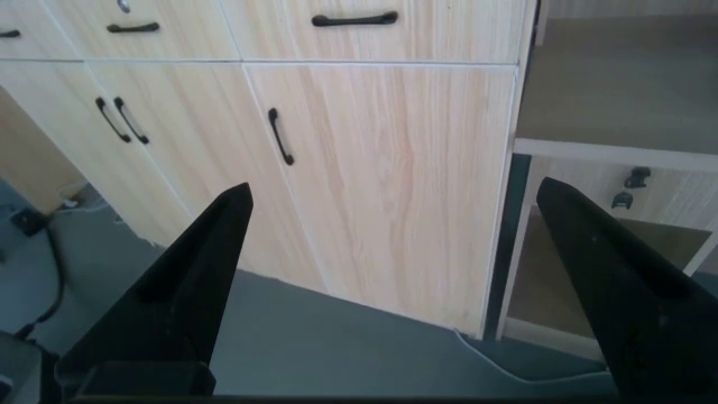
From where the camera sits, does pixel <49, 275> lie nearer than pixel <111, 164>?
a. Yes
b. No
b.
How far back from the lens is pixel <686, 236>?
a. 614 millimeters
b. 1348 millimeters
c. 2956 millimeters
a.
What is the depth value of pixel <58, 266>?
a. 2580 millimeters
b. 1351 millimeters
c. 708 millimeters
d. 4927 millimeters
b.
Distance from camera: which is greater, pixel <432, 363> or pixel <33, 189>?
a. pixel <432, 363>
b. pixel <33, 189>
b.
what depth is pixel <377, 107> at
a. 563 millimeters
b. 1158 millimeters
a.
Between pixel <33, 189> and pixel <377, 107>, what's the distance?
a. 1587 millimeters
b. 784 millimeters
a.
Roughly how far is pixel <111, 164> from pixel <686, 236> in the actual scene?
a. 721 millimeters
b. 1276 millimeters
b.
